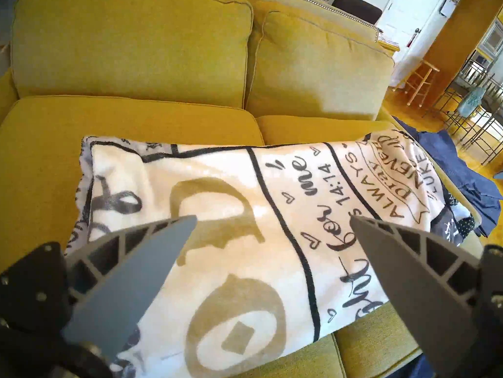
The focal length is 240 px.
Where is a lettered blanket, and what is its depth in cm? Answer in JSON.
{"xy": [272, 272], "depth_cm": 28.7}
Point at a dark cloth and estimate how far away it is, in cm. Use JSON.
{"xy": [482, 193], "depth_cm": 219.3}
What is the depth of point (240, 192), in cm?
37.0
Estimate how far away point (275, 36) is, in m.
0.698
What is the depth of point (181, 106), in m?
0.566
